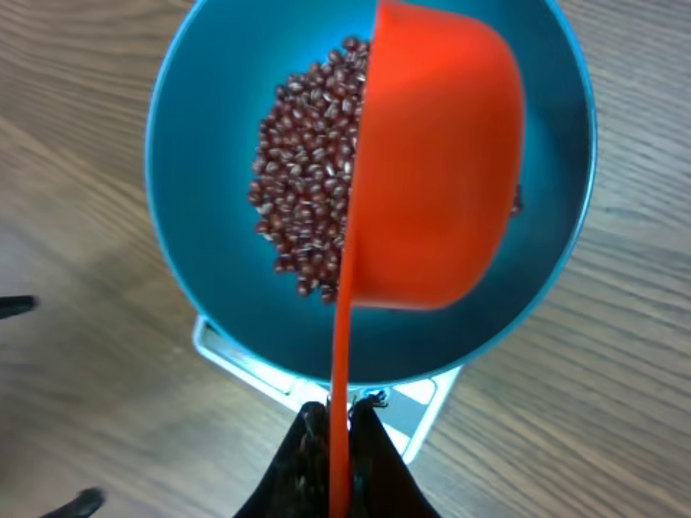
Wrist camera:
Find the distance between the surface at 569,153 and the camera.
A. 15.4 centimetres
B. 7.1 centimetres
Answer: A
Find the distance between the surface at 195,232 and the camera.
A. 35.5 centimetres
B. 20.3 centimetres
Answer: B
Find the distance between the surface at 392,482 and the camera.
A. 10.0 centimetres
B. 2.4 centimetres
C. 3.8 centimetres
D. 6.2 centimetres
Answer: D
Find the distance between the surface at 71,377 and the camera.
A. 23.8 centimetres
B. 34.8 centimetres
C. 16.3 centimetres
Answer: B
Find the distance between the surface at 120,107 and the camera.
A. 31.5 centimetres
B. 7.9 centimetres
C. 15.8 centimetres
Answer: A
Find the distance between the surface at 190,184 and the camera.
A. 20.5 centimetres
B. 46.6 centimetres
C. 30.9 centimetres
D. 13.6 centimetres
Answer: A
